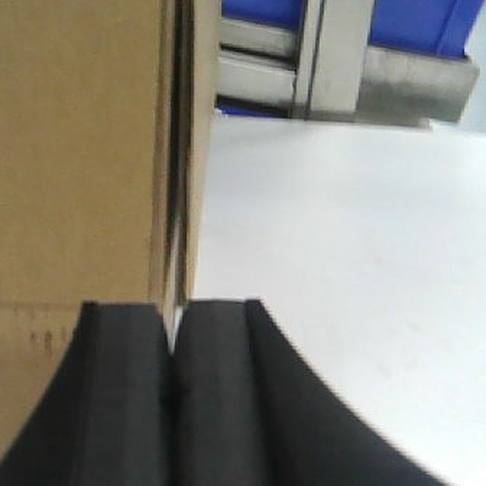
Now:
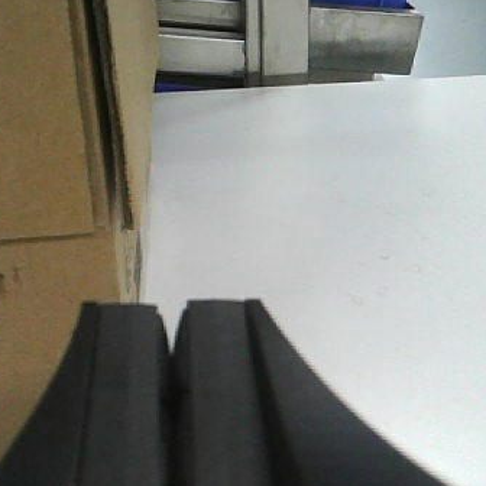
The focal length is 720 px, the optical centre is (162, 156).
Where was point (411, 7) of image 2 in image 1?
[468, 58]
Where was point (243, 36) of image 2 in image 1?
[295, 68]
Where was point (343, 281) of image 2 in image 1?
[370, 354]
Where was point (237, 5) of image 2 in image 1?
[294, 36]
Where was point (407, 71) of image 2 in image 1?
[455, 118]
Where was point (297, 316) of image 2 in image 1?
hidden
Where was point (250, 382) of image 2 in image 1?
on the gripper
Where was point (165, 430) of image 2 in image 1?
on the gripper
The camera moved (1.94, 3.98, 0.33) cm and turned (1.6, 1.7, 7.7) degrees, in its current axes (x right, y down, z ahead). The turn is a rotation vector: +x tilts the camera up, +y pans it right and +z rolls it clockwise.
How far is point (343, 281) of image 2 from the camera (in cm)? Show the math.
Match in image 1: (370, 354)
Lens distortion: small
Without the rotation = (370, 354) rotated by (-1.6, -1.7, -7.7) degrees = (374, 346)
Parallax in y = 346 - 281 = 65 px
Pixels from centre = 346 - 156 = 190 px
Depth = (focal length * move down - pixels from centre * move ahead) / parallax = (720 * 3.98 - 190 * 0.33) / 65 = (2865.6 - 62.7) / 65 = 2802.9 / 65 = 43.1 cm
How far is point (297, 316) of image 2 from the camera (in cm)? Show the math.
Match in image 1: hidden, so can't triangulate
Depth by eye ≈ 40.4 cm
